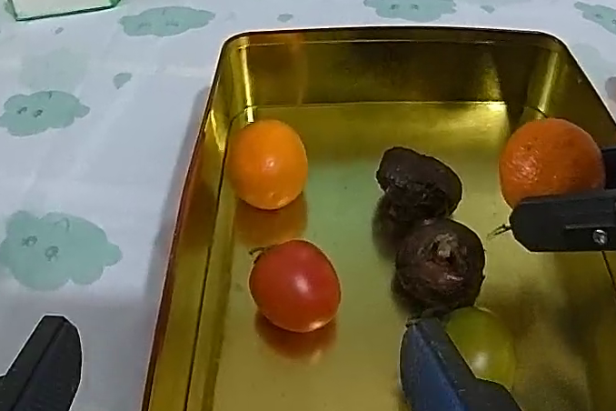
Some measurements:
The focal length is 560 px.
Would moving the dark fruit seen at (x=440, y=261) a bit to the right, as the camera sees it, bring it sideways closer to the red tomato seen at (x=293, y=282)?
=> no
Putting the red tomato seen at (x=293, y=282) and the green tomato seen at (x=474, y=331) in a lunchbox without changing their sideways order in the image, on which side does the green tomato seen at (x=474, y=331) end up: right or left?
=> right
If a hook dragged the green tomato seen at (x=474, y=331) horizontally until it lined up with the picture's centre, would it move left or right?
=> left
